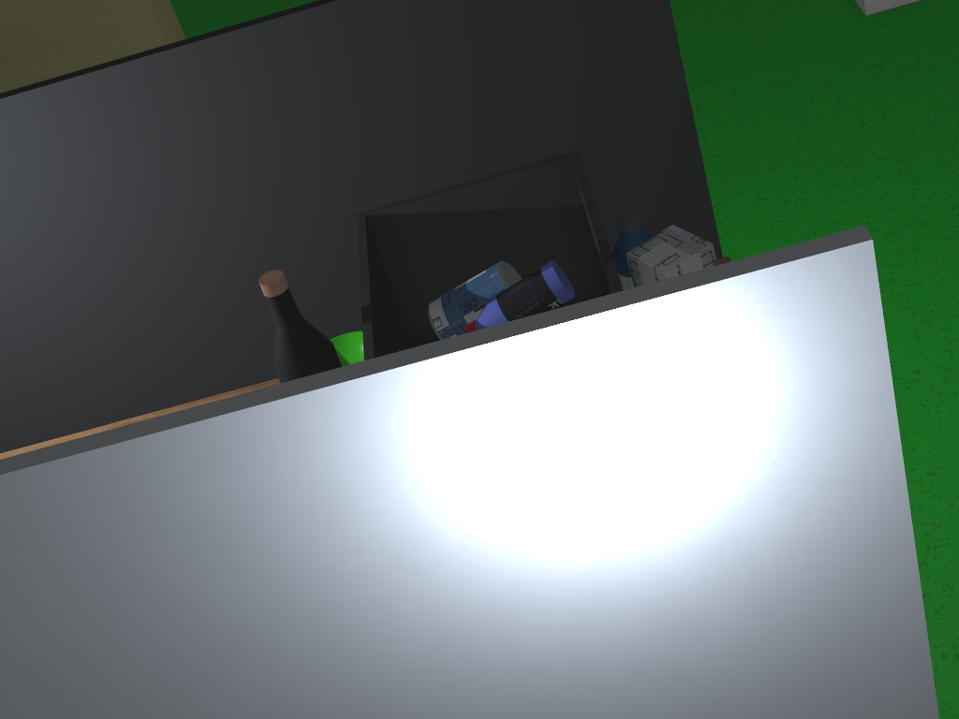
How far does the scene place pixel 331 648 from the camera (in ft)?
4.131

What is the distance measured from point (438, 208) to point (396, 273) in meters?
0.113

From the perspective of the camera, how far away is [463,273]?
6.713 feet

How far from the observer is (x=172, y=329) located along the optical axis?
229.8 centimetres

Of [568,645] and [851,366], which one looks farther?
[568,645]

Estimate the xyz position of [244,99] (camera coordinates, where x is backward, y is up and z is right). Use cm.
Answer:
(-209.6, 35.7, -32.2)

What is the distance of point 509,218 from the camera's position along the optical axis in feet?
6.577

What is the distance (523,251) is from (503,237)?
0.035 meters

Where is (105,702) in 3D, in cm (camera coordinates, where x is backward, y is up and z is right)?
(-127.4, -28.7, -31.2)

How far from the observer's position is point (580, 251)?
6.703ft

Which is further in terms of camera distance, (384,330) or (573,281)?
(573,281)

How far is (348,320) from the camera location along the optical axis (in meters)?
2.315

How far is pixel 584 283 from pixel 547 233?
0.096m

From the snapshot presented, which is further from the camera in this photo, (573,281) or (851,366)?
(573,281)

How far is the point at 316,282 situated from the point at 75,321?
0.364 m

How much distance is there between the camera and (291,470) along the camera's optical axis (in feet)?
3.773

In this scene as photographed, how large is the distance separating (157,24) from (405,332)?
1.055 meters

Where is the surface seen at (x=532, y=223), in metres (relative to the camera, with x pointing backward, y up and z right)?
(-2.012, 0.180, 0.070)

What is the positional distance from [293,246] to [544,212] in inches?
16.78

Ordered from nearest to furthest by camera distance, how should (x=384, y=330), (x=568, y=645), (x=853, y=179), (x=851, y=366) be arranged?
1. (x=851, y=366)
2. (x=568, y=645)
3. (x=384, y=330)
4. (x=853, y=179)

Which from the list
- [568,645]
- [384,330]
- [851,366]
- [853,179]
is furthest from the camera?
[853,179]

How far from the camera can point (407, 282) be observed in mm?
2046

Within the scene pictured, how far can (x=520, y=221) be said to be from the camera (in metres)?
2.009
